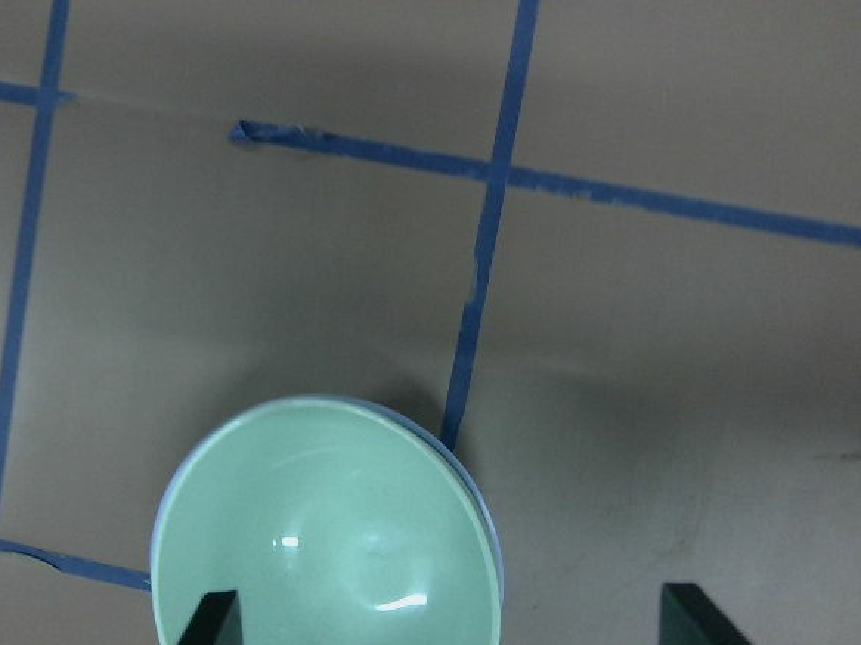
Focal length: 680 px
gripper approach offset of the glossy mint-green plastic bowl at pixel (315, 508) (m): 0.187
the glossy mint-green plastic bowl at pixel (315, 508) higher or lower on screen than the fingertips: higher
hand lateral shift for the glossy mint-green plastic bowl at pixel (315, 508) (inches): left by 2.1
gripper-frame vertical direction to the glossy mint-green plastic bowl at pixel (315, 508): down
